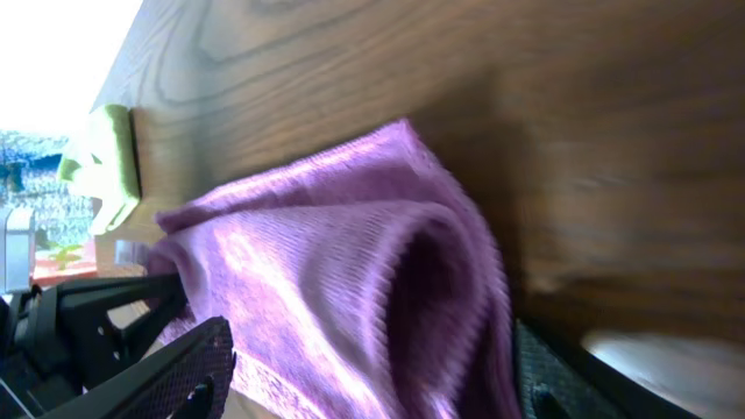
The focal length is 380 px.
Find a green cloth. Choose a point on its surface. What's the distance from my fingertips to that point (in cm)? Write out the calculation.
Where the fingertips would meet: pixel (368, 346), depth: about 9.5 cm
Green cloth: pixel (97, 168), depth: about 47.0 cm
Forward = object depth - fingertip depth = 47.0 - 9.5 = 37.5 cm
Right of the fingertips: about -34.1 cm
Down from the fingertips: about -8.5 cm
Distance = sqrt(forward^2 + right^2 + down^2) = sqrt(37.5^2 + (-34.1)^2 + (-8.5)^2) = 51.4 cm
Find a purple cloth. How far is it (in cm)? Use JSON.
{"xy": [332, 250], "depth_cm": 11.3}
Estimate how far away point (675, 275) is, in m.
0.073
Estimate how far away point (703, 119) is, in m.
0.069
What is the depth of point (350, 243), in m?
0.108
